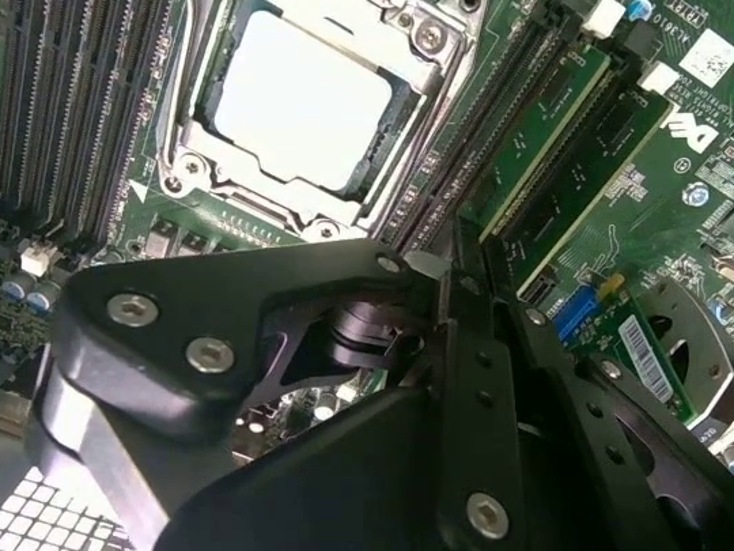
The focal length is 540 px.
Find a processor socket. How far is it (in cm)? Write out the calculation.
Pixel: (326, 75)
Endpoints: (185, 44), (438, 126)
Size in the image = √((438 - 185)² + (126 - 44)²) = 266 px
Actual size ≈ 7.5 cm
Distance from the camera = focal length × actual size / size in the image = 540 × 7.5 / 266 = 15.2 cm
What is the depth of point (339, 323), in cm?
11.1
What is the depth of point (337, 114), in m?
0.156
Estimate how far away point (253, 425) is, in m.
0.223
